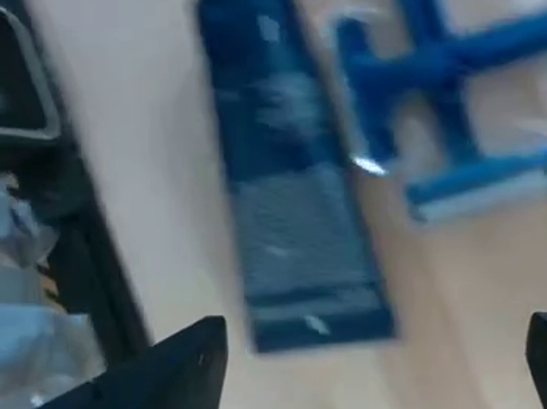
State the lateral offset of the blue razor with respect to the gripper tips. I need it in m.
0.016 metres right
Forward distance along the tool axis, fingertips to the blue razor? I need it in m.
0.039 metres
